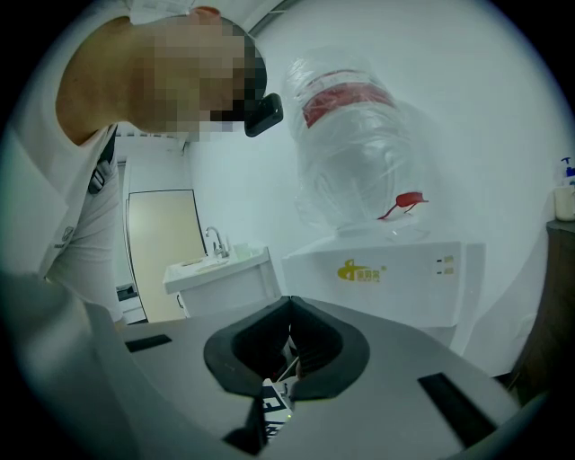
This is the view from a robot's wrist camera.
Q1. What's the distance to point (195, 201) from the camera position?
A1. 167.8 cm

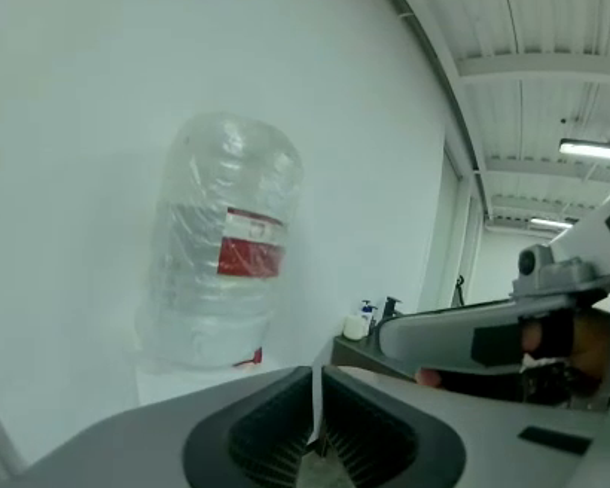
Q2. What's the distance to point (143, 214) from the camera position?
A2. 43.4 cm

